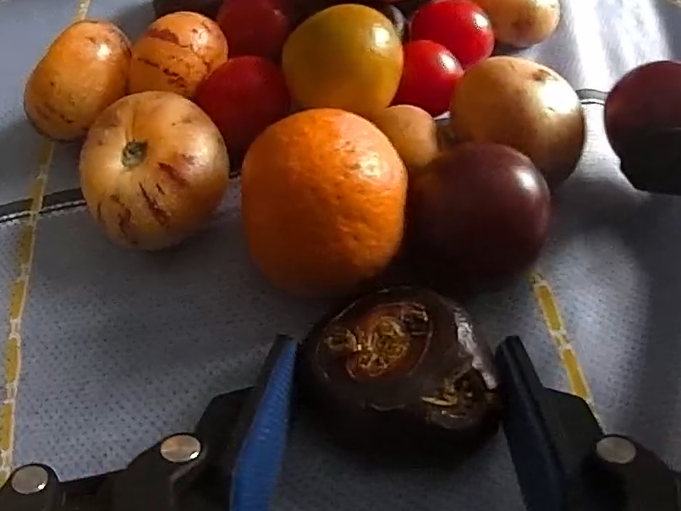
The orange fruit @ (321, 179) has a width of 38 millimetres.
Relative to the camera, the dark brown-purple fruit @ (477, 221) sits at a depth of 124 millimetres.
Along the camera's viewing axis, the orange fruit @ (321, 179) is 113 millimetres out.
